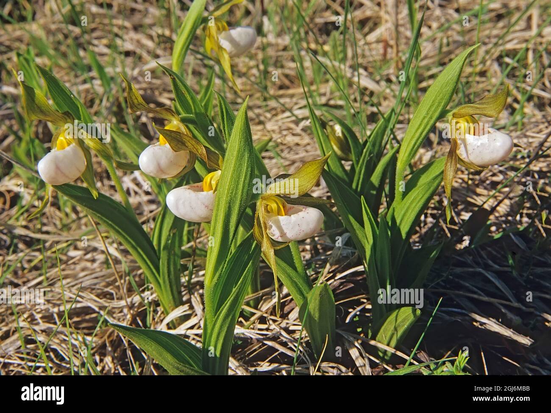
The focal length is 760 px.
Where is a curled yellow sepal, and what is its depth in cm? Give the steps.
Position in the image: (266, 239)
Edges: (264, 198), (277, 316)
Apparent span = √((277 - 264)² + (316 - 198)²) = 119 px
Actual span ≈ 4.4 cm
Depth = focal length × actual span / apparent span = 760 × 4.4 / 119 = 28.1 cm
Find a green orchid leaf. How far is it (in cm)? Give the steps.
Position in the image: (165, 350)
Edges: (110, 323), (206, 372)
Apparent span = √((206 - 110)² + (372 - 323)²) = 108 px
Actual span ≈ 4.2 cm
Depth = focal length × actual span / apparent span = 760 × 4.2 / 108 = 29.6 cm
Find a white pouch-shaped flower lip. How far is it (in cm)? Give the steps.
Position in the image: (295, 224)
Edges: (266, 230), (323, 217)
Apparent span = √((323 - 266)² + (230 - 217)²) = 58 px
Actual span ≈ 2.1 cm
Depth = focal length × actual span / apparent span = 760 × 2.1 / 58 = 27.5 cm
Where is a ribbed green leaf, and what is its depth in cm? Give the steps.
Position in the image: (229, 200)
Edges: (206, 316), (246, 100)
Apparent span = √((246 - 206)² + (316 - 100)²) = 220 px
Actual span ≈ 7.9 cm
Depth = focal length × actual span / apparent span = 760 × 7.9 / 220 = 27.3 cm
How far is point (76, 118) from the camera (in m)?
0.33
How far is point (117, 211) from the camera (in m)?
0.34
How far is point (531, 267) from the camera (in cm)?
37.9
